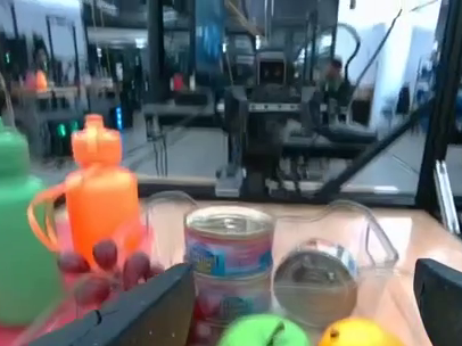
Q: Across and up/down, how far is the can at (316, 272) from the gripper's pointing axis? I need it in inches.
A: 1.5 in to the right, 5.2 in down
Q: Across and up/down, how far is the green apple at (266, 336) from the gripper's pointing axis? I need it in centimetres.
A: 1.2 cm to the left, 11.9 cm down
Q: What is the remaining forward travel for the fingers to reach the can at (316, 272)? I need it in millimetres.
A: about 230 mm
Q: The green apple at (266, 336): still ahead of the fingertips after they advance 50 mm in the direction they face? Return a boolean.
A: true
